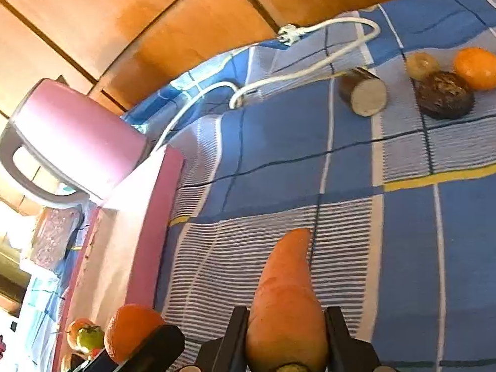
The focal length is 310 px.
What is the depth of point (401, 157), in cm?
18.9
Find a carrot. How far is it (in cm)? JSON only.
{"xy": [285, 336], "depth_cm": 9.6}
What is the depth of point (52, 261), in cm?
50.2
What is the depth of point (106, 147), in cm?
39.1
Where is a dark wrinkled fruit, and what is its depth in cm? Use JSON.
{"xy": [446, 95], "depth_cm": 16.9}
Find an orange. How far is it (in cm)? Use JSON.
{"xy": [479, 66], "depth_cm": 15.9}
